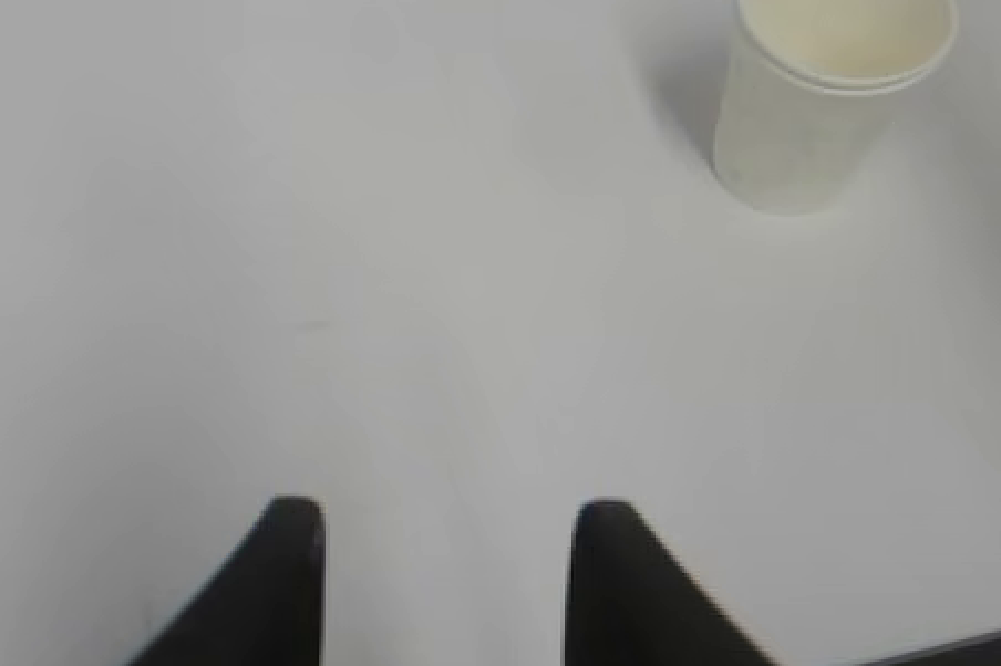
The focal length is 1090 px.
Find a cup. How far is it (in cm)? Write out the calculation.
Pixel: (849, 23)
Edges: (738, 7), (887, 122)
Size in the image = √((887 - 738)² + (122 - 7)²) = 188 px
Real size ≈ 6.1 cm
Depth = focal length × real size / size in the image = 1090 × 6.1 / 188 = 35.4 cm
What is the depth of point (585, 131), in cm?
42.7
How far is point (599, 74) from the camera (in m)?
0.444
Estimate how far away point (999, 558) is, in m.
0.333
